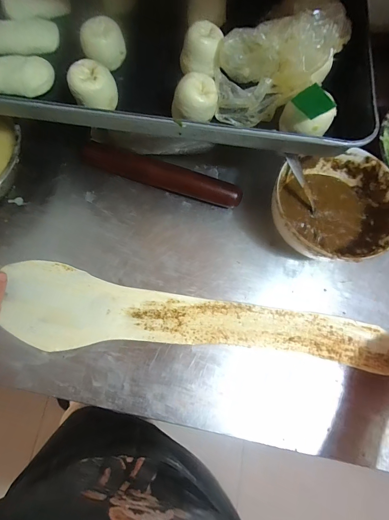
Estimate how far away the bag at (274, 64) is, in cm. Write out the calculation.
Endpoints: (214, 76), (350, 37)
Real size: about 18.4 cm
Size in pixels = sqrt((350 - 214)^2 + (76 - 37)^2) = 141 px
Focal length: about 290 px
Distance = focal length * real size / size in pixels = 290 * 18.4 / 141 = 37.8 cm
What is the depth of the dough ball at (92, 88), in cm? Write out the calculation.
Endpoints: (91, 59), (91, 108)
Real size: about 6.5 cm
Size in pixels = 108 - 59 = 49 px
Distance = focal length * real size / size in pixels = 290 * 6.5 / 49 = 38.5 cm
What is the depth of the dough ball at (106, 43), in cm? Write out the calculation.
Endpoints: (109, 17), (109, 70)
Real size: about 7.5 cm
Size in pixels = 70 - 17 = 53 px
Distance = focal length * real size / size in pixels = 290 * 7.5 / 53 = 41.0 cm
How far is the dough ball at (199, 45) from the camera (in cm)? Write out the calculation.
Endpoints: (207, 21), (195, 72)
Real size: about 7.4 cm
Size in pixels = sqrt((207 - 195)^2 + (72 - 21)^2) = 52 px
Distance = focal length * real size / size in pixels = 290 * 7.4 / 52 = 41.3 cm
